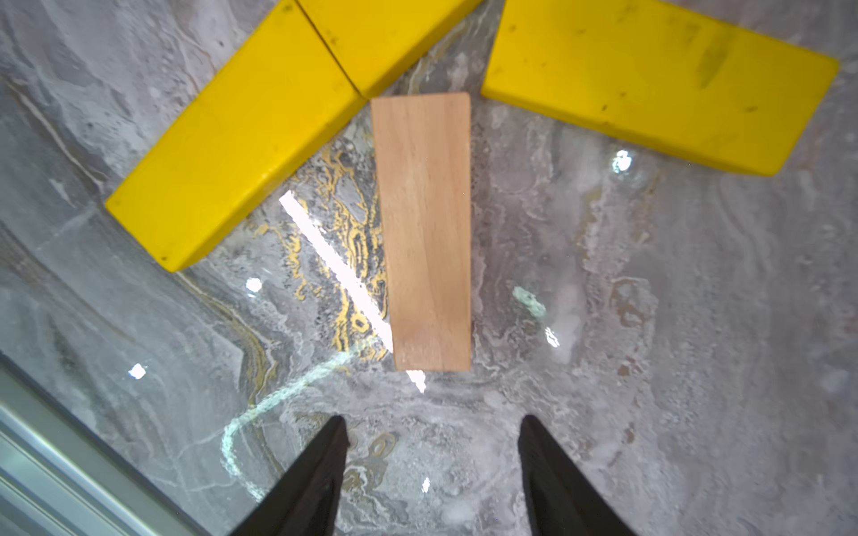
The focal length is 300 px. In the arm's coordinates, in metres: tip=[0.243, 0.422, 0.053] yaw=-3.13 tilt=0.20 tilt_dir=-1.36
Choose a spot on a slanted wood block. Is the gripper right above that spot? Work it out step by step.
Slanted wood block: pixel (424, 228)
Where the gripper would land: (434, 363)
Gap right in the picture ~ -0.003 m
Gap up in the picture ~ 0.058 m
Picture right, in the arm's axes = (cos(yaw), sin(yaw)) = (cos(-3.13), sin(-3.13)) = (-1.000, -0.012)
Picture up, in the arm's axes = (-sin(yaw), cos(yaw)) = (0.012, -1.000)
Move = gap right * picture right + gap up * picture up = -0.003 * (-1.000, -0.012) + 0.058 * (0.012, -1.000) = (0.004, -0.058) m
Goal = tip + move = (0.243, 0.422) + (0.004, -0.058) = (0.247, 0.364) m
Length of the move = sqrt(0.004**2 + (-0.058)**2) = 0.058 m
Lined up (within 0.02 m)? 0.058 >= 0.02, so no
